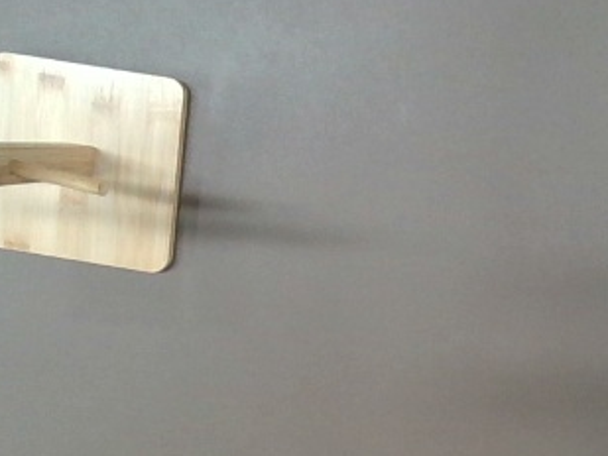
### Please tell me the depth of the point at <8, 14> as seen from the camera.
~668 millimeters

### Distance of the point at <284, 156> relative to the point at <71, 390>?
~281 millimeters

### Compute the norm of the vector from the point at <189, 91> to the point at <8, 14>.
~158 millimeters

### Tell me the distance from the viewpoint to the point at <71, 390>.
~693 millimeters

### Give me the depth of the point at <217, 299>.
~662 millimeters

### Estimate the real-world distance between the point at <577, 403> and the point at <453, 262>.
~163 millimeters

